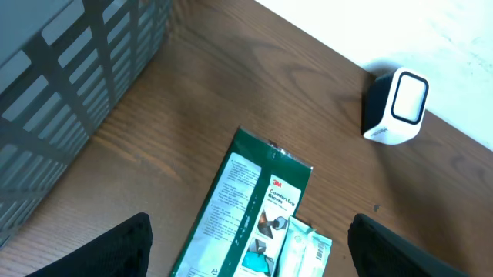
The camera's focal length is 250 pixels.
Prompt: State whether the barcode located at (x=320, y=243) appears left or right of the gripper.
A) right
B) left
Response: A) right

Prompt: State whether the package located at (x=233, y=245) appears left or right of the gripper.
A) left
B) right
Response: A) left

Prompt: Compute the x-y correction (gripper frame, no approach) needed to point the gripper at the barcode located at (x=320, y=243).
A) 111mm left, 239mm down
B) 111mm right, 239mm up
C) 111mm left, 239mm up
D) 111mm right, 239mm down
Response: D) 111mm right, 239mm down

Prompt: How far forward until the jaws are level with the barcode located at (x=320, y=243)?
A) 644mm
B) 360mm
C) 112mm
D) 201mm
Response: D) 201mm

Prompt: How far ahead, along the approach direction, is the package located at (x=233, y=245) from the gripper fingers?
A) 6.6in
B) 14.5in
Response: A) 6.6in

